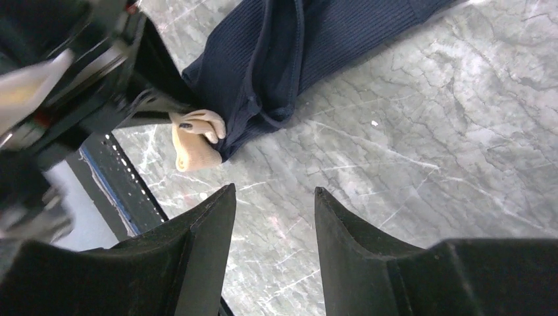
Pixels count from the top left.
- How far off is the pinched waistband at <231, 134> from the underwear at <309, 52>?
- approx 0.084 metres
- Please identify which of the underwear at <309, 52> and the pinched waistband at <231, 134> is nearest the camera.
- the underwear
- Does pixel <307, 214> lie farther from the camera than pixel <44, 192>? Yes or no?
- yes
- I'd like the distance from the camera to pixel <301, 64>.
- 0.178 metres from the camera.
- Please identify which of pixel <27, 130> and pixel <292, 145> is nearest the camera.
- Pixel <27, 130>, by the look of it.
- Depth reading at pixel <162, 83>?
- Estimated at 0.190 metres.
